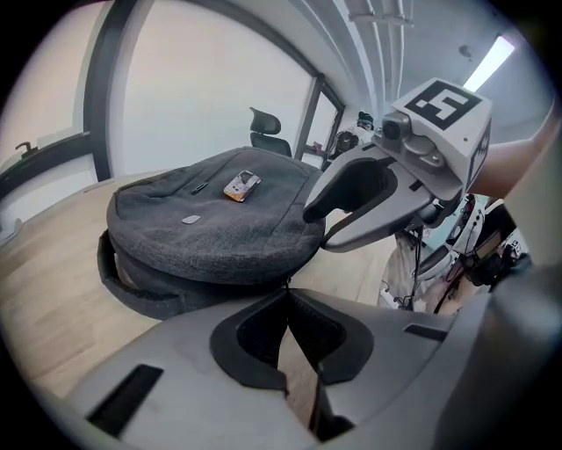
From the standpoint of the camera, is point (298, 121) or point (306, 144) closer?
point (298, 121)

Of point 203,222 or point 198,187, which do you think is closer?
point 203,222

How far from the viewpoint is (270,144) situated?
0.83 m

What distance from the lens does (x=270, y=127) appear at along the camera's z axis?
33.02 inches

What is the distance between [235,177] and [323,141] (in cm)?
201.4

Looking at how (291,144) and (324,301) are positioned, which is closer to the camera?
(324,301)

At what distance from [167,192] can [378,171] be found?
31.4 cm

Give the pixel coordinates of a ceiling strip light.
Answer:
(493,55)

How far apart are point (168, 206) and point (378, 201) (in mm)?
267

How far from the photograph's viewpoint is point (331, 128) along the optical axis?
5.547 ft

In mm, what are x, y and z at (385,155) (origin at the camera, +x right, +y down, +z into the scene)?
(97, -67, 99)

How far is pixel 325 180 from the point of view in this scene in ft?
0.43

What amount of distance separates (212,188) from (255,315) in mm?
231

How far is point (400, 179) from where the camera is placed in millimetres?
85

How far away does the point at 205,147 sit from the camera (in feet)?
2.34

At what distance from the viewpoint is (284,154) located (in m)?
0.95

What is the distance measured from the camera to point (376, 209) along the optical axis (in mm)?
92

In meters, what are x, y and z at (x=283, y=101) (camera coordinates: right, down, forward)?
(0.005, -1.071, 0.904)
